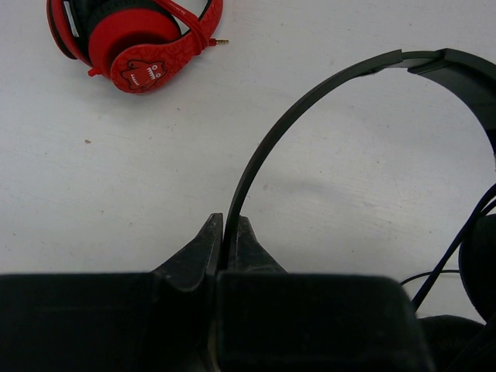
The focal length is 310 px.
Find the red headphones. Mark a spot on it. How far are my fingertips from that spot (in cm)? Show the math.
Where the fingertips would meet: pixel (231, 223), depth ≈ 14.9 cm
Red headphones: pixel (132, 43), depth ≈ 26.4 cm
Ahead = object depth − fingertip depth = 26.4 − 14.9 = 11.5 cm
Right of the fingertips ≈ -9.1 cm
Down from the fingertips ≈ -14.4 cm
Distance = √(ahead² + right² + down²) = √(11.5² + (-9.1)² + (-14.4)²) = 20.6 cm
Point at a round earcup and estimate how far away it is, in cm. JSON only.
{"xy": [477, 249], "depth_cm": 14.7}
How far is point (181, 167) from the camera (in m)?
0.32
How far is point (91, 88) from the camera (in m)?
0.34
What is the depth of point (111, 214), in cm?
31.9
